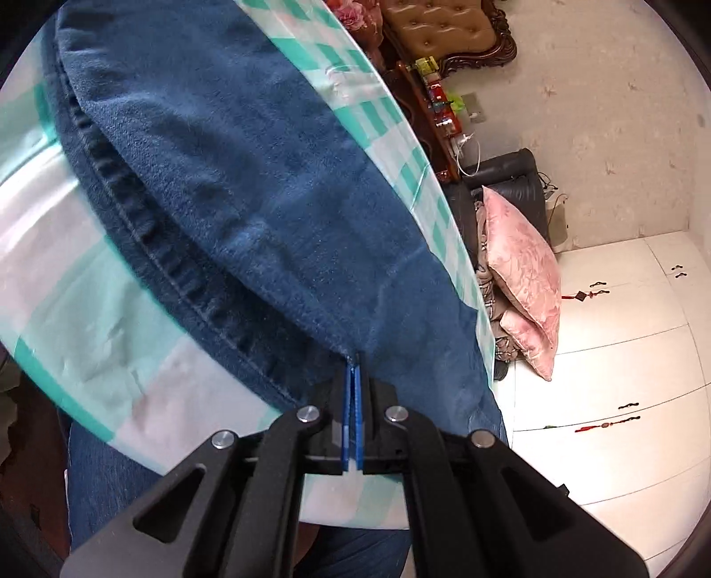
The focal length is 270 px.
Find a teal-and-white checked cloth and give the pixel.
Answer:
(89, 319)

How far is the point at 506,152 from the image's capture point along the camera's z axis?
4.077 ft

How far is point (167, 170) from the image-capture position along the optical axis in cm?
9.2

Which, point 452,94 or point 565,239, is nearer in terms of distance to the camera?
point 452,94

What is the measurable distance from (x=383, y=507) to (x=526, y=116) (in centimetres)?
168.2

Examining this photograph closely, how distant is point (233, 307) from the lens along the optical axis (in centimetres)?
11.7

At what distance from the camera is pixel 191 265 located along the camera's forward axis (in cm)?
10.4

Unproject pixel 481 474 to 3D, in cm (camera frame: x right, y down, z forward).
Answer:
(3.2, 4.5, 5.2)

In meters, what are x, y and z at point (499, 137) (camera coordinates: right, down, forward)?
(0.803, -0.866, 1.193)

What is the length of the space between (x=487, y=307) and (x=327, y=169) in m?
0.965

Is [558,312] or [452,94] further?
[452,94]

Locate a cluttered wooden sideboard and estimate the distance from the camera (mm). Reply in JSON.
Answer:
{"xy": [436, 102], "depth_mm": 978}

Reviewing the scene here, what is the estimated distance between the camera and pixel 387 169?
0.323 meters

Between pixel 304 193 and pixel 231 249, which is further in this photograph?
pixel 304 193

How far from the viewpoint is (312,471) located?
0.212 feet

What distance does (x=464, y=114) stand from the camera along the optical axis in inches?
45.90

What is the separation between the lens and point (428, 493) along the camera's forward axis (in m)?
0.048

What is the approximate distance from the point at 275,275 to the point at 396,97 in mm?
1063

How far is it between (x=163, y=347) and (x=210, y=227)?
0.057 metres
